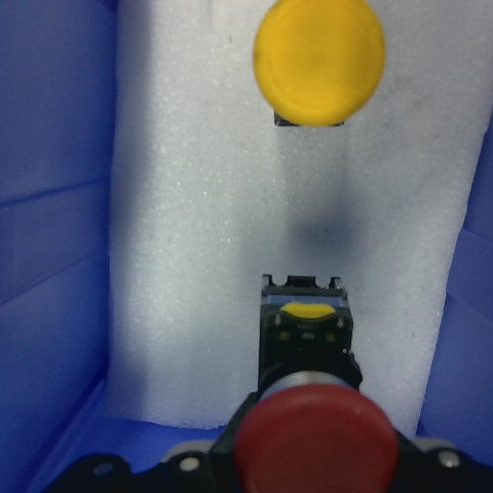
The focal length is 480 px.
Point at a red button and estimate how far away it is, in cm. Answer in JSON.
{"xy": [313, 439], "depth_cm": 10.7}
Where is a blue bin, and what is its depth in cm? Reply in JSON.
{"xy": [26, 84], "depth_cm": 14.4}
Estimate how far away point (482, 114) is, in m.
0.218
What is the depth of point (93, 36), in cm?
18.7
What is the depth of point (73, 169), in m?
0.184
